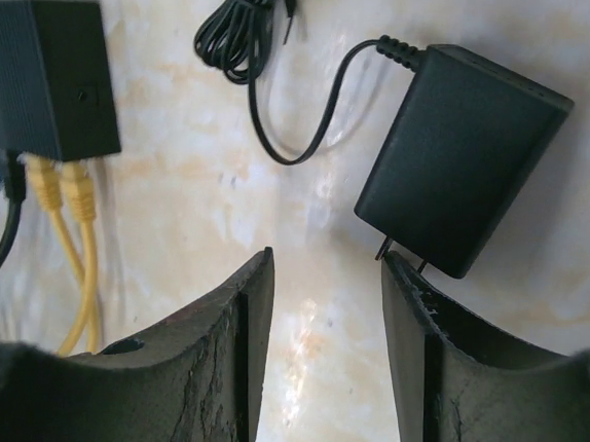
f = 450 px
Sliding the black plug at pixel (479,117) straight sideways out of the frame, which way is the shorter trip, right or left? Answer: right
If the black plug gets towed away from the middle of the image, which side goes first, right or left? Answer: right
